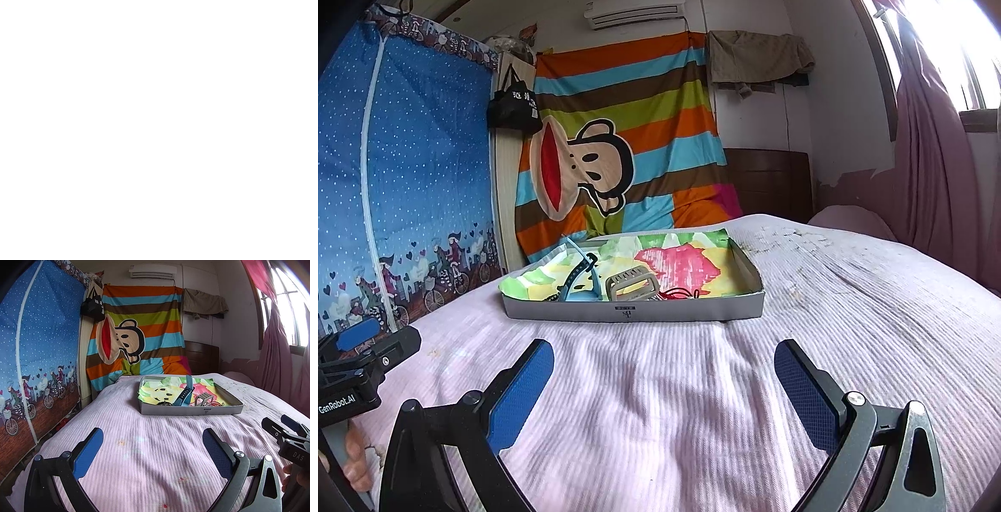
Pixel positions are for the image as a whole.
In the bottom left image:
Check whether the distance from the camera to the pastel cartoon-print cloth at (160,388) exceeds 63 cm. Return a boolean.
False
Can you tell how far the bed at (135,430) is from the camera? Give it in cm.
22.3 cm
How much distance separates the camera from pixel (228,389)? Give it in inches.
19.5 in
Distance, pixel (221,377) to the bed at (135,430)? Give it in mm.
603 mm
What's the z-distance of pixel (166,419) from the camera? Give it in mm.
290 mm
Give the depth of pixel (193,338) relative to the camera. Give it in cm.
165.5 cm
